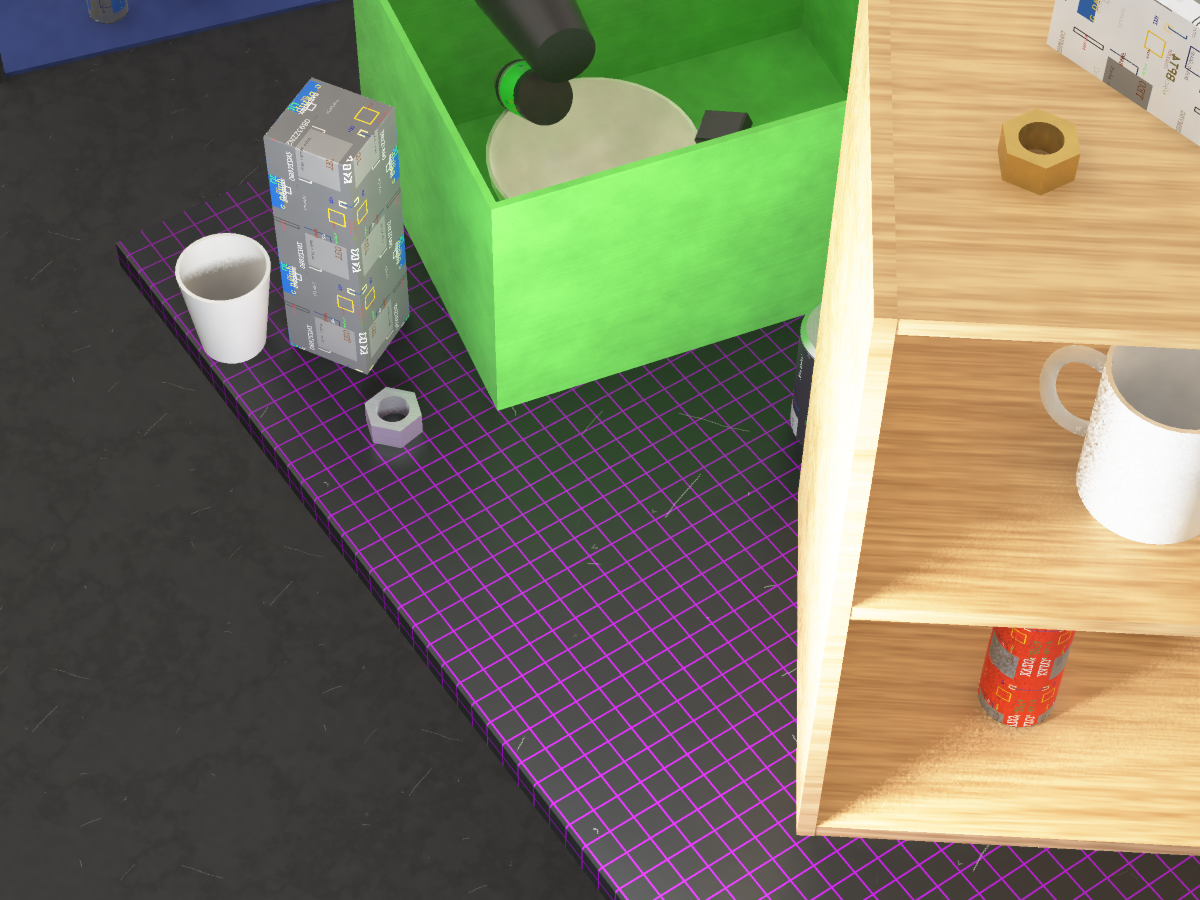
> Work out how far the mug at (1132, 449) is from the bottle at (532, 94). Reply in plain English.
Approximately 0.6 metres.
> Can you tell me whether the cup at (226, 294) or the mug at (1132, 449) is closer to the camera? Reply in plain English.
That's the mug.
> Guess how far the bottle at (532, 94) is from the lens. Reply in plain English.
The camera is 1.9 metres from the bottle at (532, 94).
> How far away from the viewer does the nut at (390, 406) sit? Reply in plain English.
About 1.9 metres.
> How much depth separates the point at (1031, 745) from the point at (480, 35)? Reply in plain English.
About 0.3 metres.
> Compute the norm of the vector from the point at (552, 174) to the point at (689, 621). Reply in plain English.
It's about 0.4 metres.
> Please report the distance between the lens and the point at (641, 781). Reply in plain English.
The camera is 1.7 metres from the point at (641, 781).
